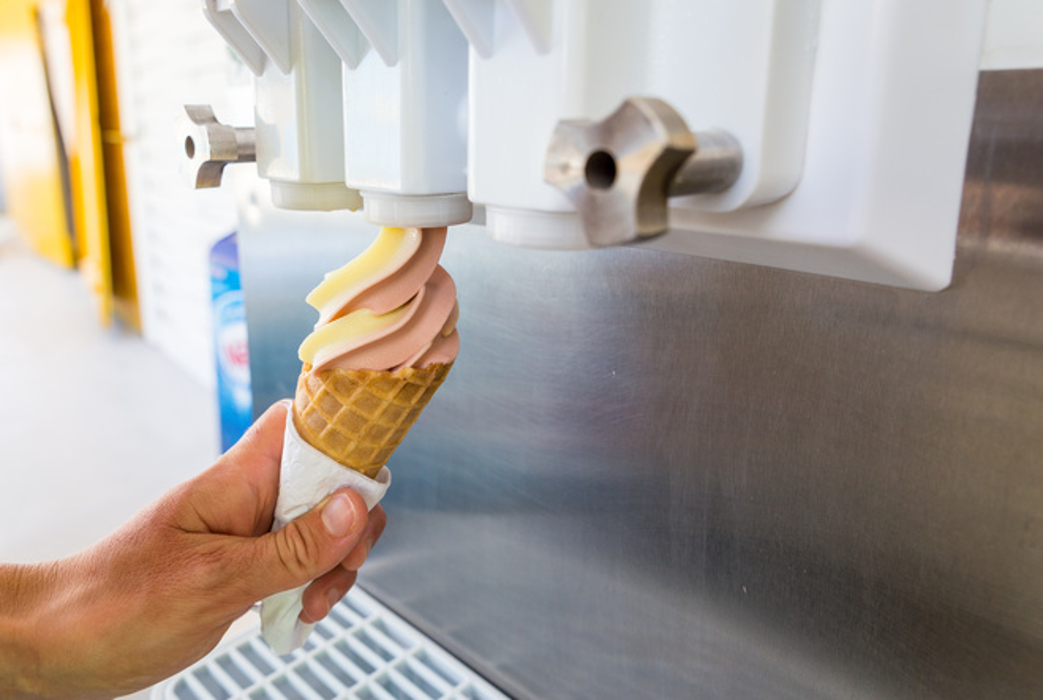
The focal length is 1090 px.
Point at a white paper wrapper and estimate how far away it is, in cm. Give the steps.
Position in the image: (293, 504)
Opposite edges: (277, 653), (321, 454)
Size in pixels = sqrt((321 - 277)**2 + (653 - 454)**2) = 204 px
Actual size ~ 10.0 cm
Distance = focal length * actual size / size in pixels = 1090 * 10.0 / 204 = 53.4 cm
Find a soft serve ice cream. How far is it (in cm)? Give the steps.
Position in the image: (362, 386)
Opposite edges: (267, 639), (419, 231)
Size in pixels = sqrt((419 - 267)**2 + (639 - 231)**2) = 435 px
Actual size ~ 19.6 cm
Distance = focal length * actual size / size in pixels = 1090 * 19.6 / 435 = 49.1 cm
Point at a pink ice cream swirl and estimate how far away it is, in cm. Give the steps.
Position in the image: (408, 308)
Opposite edges: (313, 370), (446, 272)
Size in pixels = sqrt((446 - 313)**2 + (370 - 272)**2) = 165 px
Actual size ~ 7.4 cm
Distance = focal length * actual size / size in pixels = 1090 * 7.4 / 165 = 48.9 cm
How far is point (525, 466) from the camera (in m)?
0.650
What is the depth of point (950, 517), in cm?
47.1
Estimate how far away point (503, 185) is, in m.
0.368
